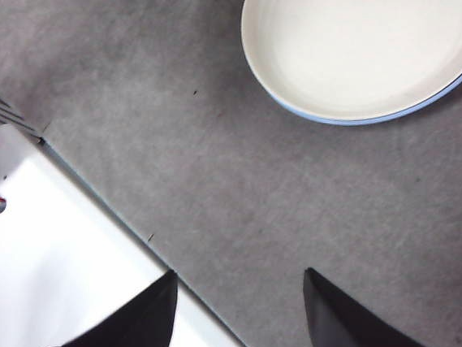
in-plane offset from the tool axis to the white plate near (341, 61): 9.0 cm right; 6.4 cm up
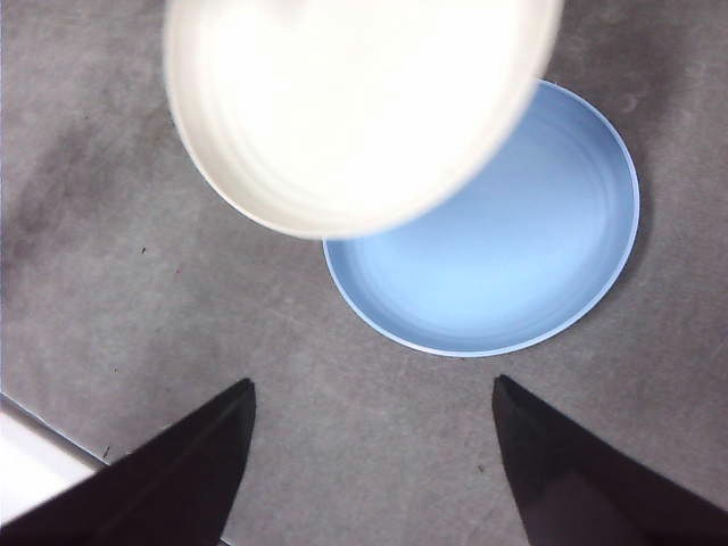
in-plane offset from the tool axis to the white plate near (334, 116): 2.1 cm left; 5.0 cm up
